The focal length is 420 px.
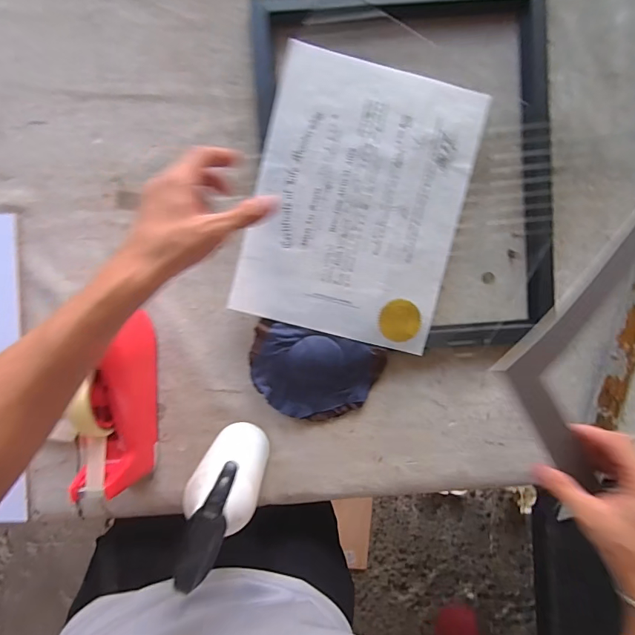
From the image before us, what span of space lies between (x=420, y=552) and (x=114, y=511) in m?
1.079

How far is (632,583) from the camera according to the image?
32.9 centimetres

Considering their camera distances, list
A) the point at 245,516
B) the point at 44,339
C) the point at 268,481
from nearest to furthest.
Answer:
the point at 44,339, the point at 245,516, the point at 268,481

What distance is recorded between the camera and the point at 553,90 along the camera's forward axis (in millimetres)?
508

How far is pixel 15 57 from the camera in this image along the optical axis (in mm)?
495

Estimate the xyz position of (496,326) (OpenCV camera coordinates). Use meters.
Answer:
(0.220, 0.010, 0.512)

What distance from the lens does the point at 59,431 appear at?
20.18 inches

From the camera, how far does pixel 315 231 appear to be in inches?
19.67

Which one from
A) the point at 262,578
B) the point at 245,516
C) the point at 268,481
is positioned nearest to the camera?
the point at 245,516

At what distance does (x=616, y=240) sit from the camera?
427 millimetres

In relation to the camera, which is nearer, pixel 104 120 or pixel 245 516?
pixel 245 516

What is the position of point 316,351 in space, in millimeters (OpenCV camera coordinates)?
(-1, 41, 500)

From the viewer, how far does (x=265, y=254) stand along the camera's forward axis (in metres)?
0.496

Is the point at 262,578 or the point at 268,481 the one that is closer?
the point at 262,578

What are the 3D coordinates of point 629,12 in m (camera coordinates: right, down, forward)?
(0.376, -0.368, 0.503)

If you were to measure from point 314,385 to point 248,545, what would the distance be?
0.725 feet

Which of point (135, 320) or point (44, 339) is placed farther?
point (135, 320)

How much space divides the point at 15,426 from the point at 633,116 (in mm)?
697

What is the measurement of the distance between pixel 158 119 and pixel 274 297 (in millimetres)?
263

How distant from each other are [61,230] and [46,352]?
32.0 cm

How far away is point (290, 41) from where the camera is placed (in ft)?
1.570

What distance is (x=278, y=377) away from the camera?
509 mm

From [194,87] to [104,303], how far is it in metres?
0.354
